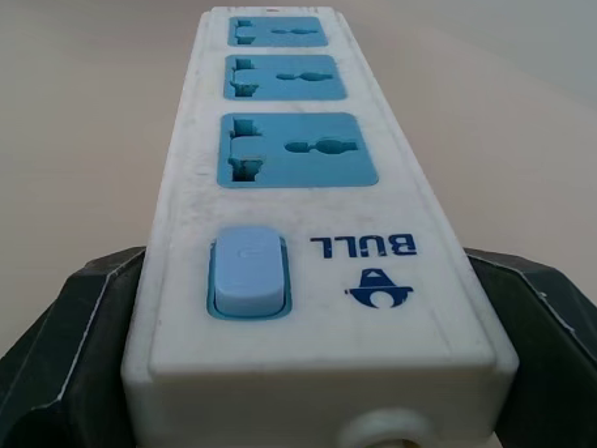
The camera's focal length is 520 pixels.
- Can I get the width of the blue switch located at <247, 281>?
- 11 mm
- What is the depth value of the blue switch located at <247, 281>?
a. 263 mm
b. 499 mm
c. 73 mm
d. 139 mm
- c
